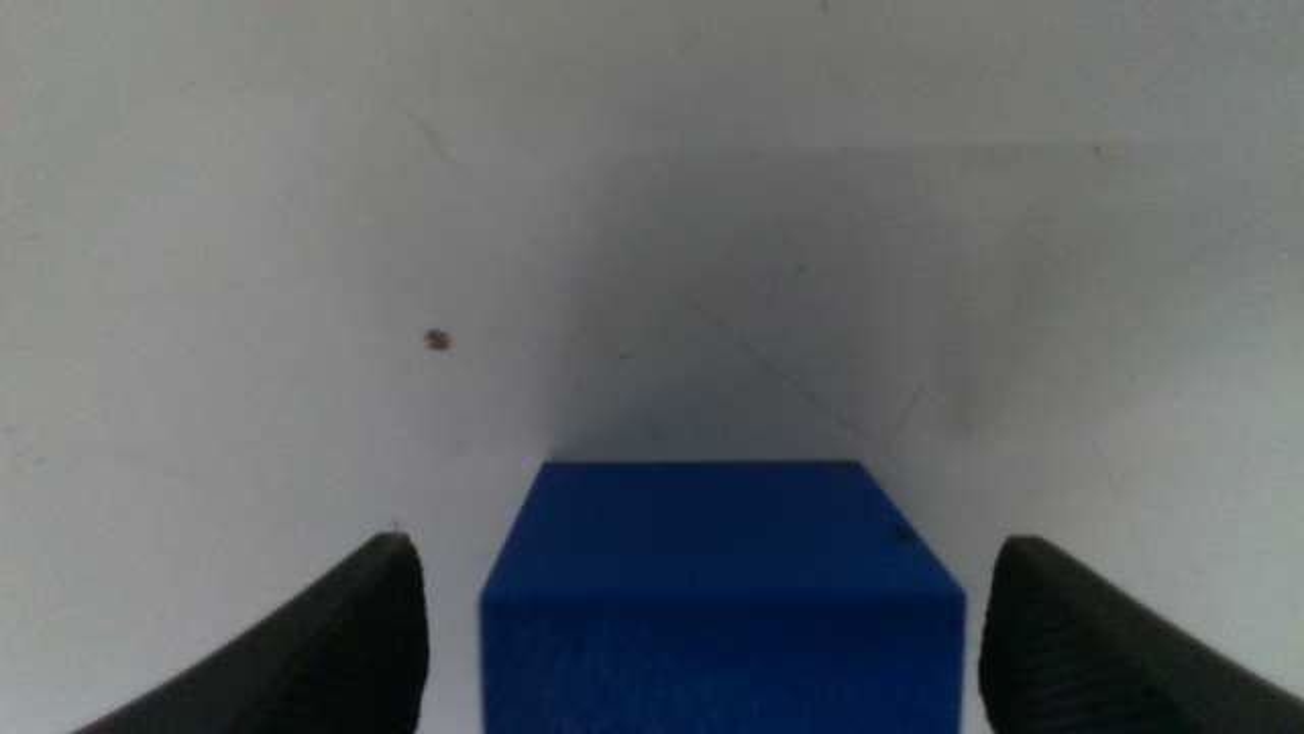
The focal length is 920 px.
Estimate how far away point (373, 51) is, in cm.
14.7
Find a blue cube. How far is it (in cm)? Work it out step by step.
Pixel: (722, 598)
Edges: (481, 598), (962, 598)
Span in the image = 962 - 481 = 481 px
Actual span: about 5.8 cm
Distance = focal length * actual span / span in the image = 920 * 5.8 / 481 = 11.1 cm
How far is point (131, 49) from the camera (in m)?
0.149
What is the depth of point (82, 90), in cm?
15.0
